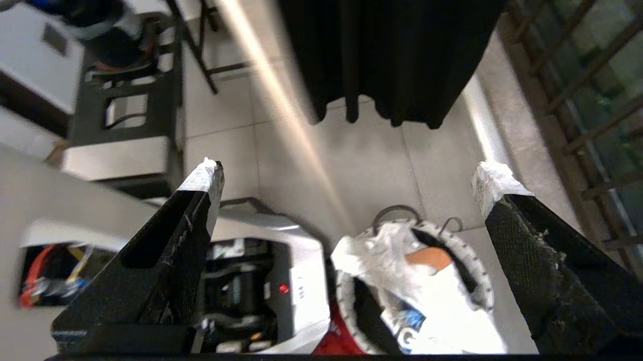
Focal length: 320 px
Prompt: In three-dimensional space, how far apart are the garment seen at (x=338, y=346) and point (x=237, y=131) (millimeters)?
Response: 937 millimetres

Prompt: depth of the garment seen at (x=338, y=346)
Answer in millimeters.
Response: 1024 millimetres

Prompt: camera to point (x=557, y=179) distance pls
Answer in millimeters.
Response: 905 millimetres

Prompt: Tell me how far into the scene point (x=431, y=171) sits, measured from the camera. Answer in millimeters.
Response: 1229 millimetres

Prompt: distance from camera to point (x=234, y=312) (millimeters)?
Response: 962 millimetres

Prompt: Where along the depth axis is point (x=237, y=131), counting from the camera (millimeters)?
Response: 1418 millimetres

Prompt: Give me the range from the camera to point (x=257, y=195). Answer in millimeters.
Response: 1296 millimetres

